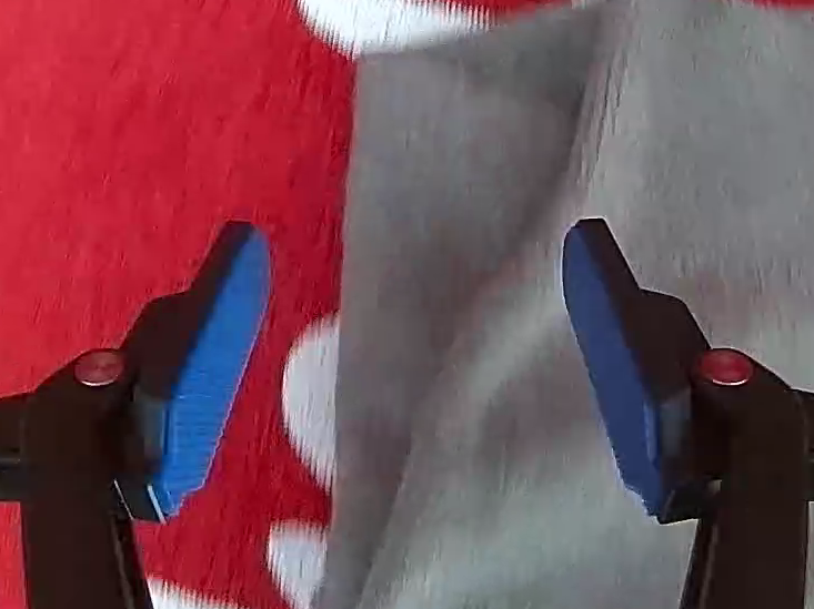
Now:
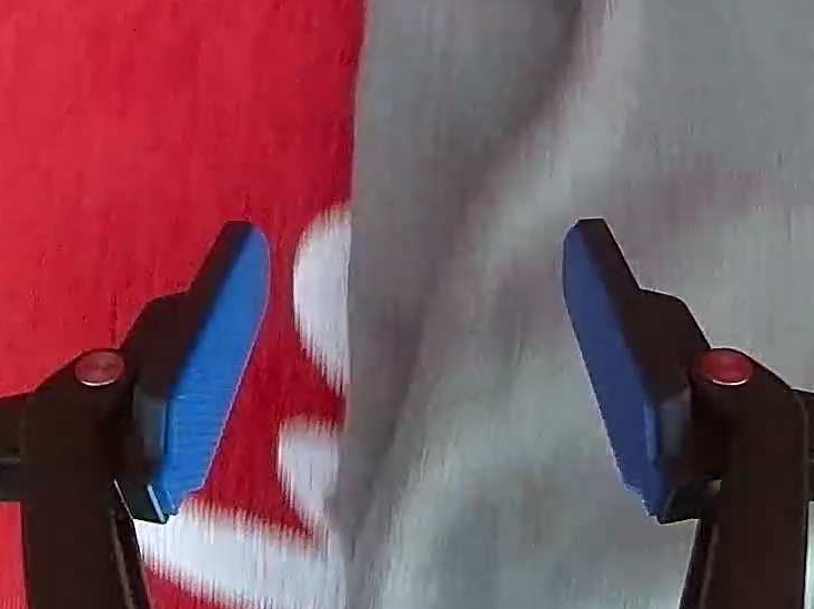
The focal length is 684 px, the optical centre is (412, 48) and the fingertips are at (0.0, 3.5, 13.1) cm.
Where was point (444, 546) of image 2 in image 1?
out of view
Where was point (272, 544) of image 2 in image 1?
out of view
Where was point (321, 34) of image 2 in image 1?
[312, 123]
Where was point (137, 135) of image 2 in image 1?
[126, 217]
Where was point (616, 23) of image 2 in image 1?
[622, 104]
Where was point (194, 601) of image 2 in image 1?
out of view
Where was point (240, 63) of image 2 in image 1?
[230, 150]
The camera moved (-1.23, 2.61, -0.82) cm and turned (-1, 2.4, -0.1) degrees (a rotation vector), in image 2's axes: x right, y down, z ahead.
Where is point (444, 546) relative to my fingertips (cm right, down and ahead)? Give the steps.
In image 1: out of view, so can't triangulate
Depth ≈ 13.3 cm
Right of the camera ≈ 0.8 cm
Down from the camera ≈ 12.0 cm
From the fingertips = (right, down, depth) - fingertips = (0.8, 12.0, 13.3) - (0.0, 3.5, 13.1) = (0.8, 8.5, 0.2) cm
If I closed now, would that point be between the fingertips? no
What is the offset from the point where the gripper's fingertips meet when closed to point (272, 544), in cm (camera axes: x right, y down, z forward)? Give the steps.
In image 1: out of view, so can't triangulate
Depth ≈ 15.4 cm
Right of the camera ≈ -4.0 cm
Down from the camera ≈ 14.1 cm
From the fingertips = (right, down, depth) - fingertips = (-4.0, 14.1, 15.4) - (0.0, 3.5, 13.1) = (-4.0, 10.6, 2.3) cm
If I closed now, would that point be between the fingertips? no
